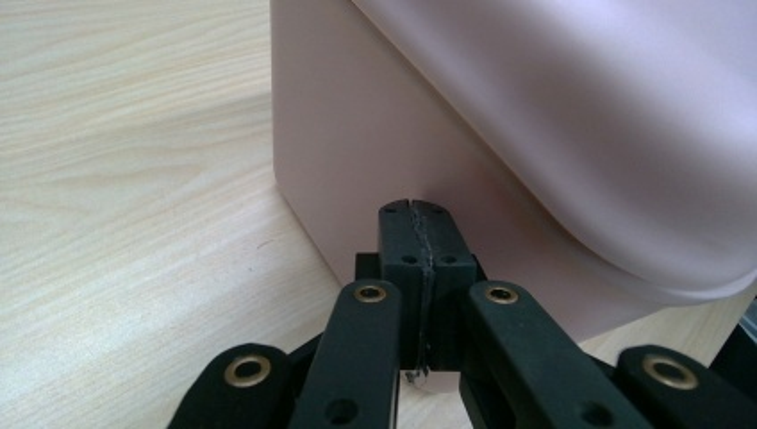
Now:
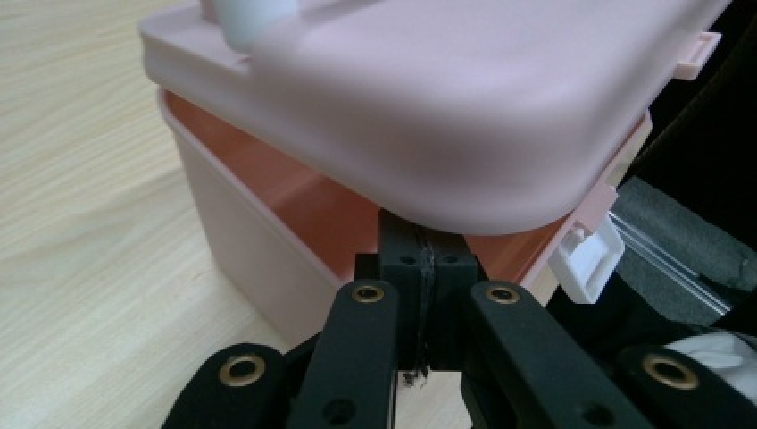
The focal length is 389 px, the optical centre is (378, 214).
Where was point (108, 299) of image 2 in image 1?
[156, 249]
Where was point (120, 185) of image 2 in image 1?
[197, 124]
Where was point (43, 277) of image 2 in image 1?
[92, 209]
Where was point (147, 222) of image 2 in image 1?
[218, 170]
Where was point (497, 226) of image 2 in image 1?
moved
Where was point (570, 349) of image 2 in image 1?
on the gripper
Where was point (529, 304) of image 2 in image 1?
on the gripper
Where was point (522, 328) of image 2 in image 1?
on the gripper
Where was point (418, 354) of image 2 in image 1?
on the gripper
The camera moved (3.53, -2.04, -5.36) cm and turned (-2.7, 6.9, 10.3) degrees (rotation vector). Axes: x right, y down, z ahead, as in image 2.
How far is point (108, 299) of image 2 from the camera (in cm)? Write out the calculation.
Match in image 1: (156, 249)
Lens distortion: small
Without the rotation = (156, 249) rotated by (2.7, -6.9, -10.3) degrees = (100, 279)
Shift in y = 279 - 299 = -20 px
Pixels from centre = 279 - 214 = 65 px
Depth = (focal length × move down - pixels from centre × move ahead) / shift = (389 × (-2.04) - 65 × (-5.36)) / (-20) = (-793.56 - (-348.4)) / (-20) = -445.16 / (-20) = 22.3 cm
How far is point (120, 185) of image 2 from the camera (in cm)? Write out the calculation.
Match in image 1: (197, 124)
Lens distortion: small
Without the rotation = (197, 124) rotated by (2.7, -6.9, -10.3) degrees = (118, 139)
Shift in y = 139 - 185 = -46 px
Pixels from centre = 139 - 214 = -75 px
Depth = (focal length × move down - pixels from centre × move ahead) / shift = (389 × (-2.04) - (-75) × (-5.36)) / (-46) = (-793.56 - 402) / (-46) = -1195.56 / (-46) = 26.0 cm
